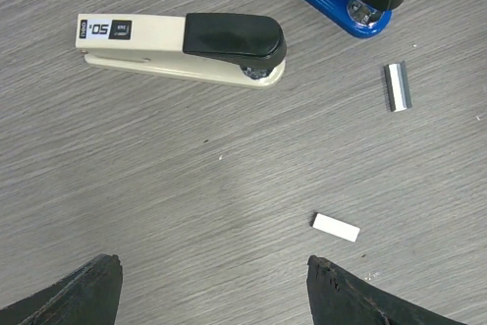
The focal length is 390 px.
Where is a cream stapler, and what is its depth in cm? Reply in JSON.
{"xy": [221, 48], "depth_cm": 24.3}
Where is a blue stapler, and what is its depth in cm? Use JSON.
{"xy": [367, 4], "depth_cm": 25.4}
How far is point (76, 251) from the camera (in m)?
0.318
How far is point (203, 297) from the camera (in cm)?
32.0
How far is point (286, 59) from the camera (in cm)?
29.7
